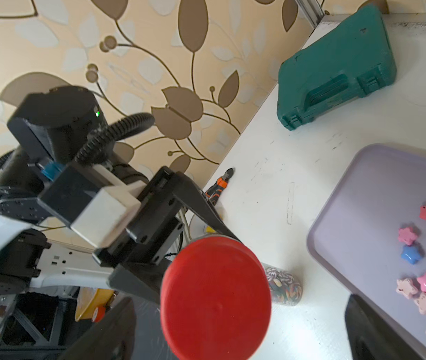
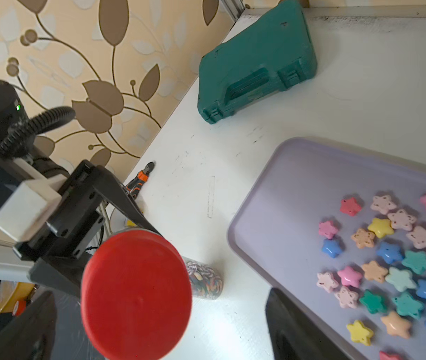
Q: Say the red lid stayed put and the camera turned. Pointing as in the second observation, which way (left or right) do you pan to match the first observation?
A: Left
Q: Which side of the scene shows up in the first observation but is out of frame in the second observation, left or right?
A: Left
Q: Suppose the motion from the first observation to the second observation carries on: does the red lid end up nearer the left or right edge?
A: Left
